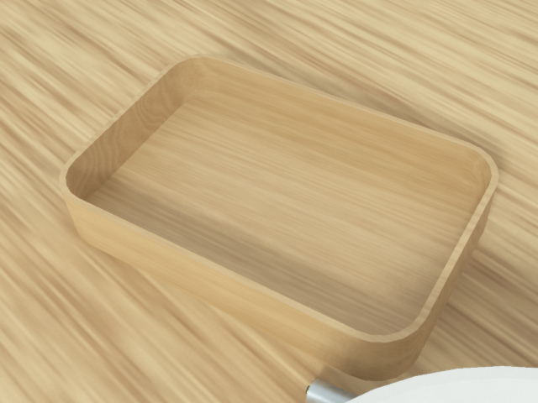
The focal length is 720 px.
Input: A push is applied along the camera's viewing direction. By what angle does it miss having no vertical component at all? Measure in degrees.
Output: 49 degrees
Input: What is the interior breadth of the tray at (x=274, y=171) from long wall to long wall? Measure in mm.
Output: 111 millimeters
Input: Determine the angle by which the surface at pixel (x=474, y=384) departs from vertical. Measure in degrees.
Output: 30 degrees
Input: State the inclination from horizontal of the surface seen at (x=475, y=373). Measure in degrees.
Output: 0 degrees
